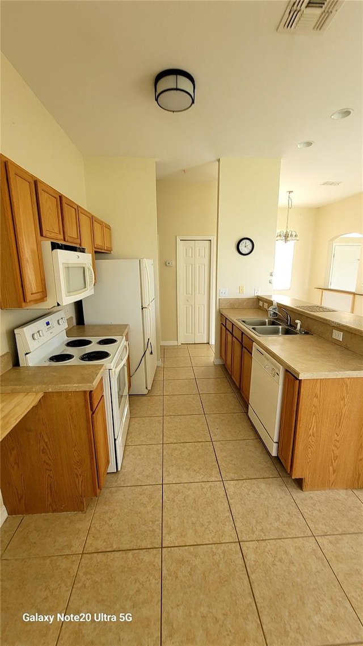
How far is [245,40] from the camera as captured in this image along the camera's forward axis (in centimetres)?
165

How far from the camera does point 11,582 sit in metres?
1.33

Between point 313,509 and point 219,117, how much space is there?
134 inches

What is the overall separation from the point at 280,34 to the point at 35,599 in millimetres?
3438

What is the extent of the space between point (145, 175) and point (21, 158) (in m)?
1.89

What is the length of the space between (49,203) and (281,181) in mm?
4355

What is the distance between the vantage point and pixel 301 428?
1.75 meters

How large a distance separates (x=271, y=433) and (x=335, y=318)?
3.89 ft

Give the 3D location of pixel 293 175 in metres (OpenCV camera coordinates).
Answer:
(1.88, -2.47, 4.34)

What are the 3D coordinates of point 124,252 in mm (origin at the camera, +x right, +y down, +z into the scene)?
(-805, -990, 3646)

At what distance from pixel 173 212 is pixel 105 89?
8.64 ft

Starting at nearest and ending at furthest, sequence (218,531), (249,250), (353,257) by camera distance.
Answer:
(218,531) → (249,250) → (353,257)

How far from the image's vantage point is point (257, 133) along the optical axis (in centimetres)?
285

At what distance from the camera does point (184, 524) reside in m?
1.62

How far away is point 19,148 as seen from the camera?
6.23 feet

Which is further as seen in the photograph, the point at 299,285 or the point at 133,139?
the point at 299,285

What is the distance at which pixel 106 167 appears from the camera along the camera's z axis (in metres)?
3.44

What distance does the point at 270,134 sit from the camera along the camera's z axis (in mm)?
2879

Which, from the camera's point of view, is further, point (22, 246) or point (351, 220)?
point (351, 220)

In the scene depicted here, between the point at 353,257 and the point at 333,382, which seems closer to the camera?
the point at 333,382

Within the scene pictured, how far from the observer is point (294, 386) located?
175 cm

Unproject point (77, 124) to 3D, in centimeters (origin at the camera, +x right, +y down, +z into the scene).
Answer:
(-105, -199, 260)

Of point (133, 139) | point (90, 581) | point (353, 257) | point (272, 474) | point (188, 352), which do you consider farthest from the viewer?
point (353, 257)
